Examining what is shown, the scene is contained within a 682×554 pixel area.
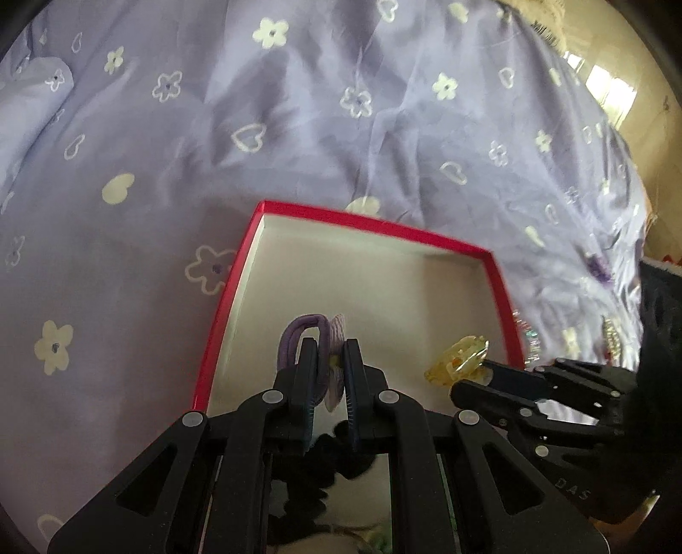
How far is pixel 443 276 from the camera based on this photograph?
21.6cm

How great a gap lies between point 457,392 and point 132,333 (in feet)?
0.661

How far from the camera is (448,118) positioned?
295mm

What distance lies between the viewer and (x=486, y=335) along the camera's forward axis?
19.0 cm

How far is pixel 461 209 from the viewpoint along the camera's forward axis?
10.19 inches

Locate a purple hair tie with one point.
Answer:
[324,341]

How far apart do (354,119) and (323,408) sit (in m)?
0.296

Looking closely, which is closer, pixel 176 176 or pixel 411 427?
pixel 411 427

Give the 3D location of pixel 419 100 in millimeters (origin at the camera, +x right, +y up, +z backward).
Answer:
(122, 242, -277)

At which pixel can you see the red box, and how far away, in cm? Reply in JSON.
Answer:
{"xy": [233, 289], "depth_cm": 15.1}

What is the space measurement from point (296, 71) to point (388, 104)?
0.124 metres

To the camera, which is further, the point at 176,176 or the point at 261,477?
the point at 176,176

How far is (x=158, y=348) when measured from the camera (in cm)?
13.3

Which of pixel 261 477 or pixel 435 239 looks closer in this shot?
pixel 261 477

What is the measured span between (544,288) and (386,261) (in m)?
0.209

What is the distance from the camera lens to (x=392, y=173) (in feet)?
0.873

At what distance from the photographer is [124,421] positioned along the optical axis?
10.2 cm

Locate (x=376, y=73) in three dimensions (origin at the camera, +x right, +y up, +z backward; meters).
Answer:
(0.059, 0.257, -0.248)

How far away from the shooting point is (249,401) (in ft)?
0.251
